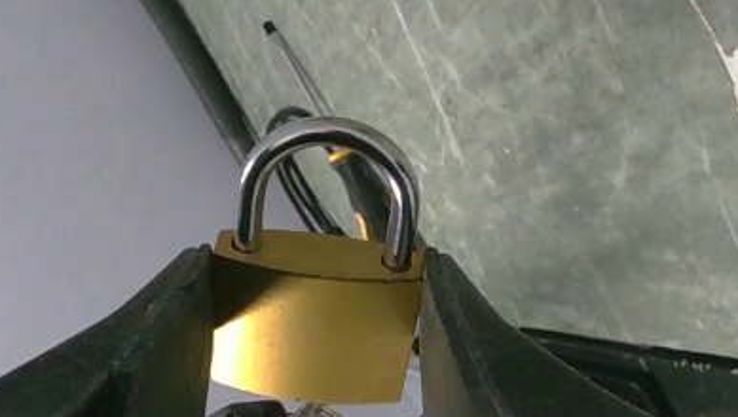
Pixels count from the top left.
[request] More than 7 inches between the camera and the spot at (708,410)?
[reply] yes
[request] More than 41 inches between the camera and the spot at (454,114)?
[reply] no
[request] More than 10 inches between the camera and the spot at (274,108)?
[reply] yes
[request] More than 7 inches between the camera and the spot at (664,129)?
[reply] yes
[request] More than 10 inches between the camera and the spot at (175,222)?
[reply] yes
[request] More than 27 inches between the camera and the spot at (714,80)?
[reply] no
